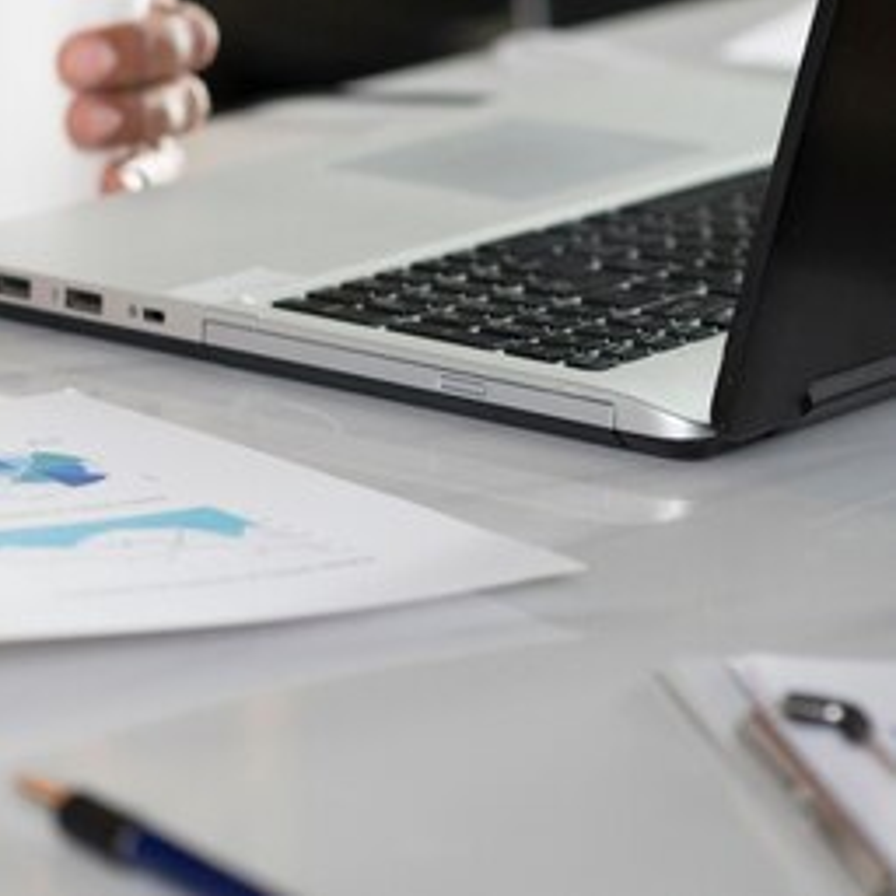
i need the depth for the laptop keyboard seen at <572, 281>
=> 118.0 centimeters
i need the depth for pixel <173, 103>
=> 135.6 centimeters
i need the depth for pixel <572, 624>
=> 100.0 centimeters
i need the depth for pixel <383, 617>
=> 99.7 centimeters
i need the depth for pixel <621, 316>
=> 114.4 centimeters
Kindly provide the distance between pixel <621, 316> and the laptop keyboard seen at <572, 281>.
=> 3.8 centimeters
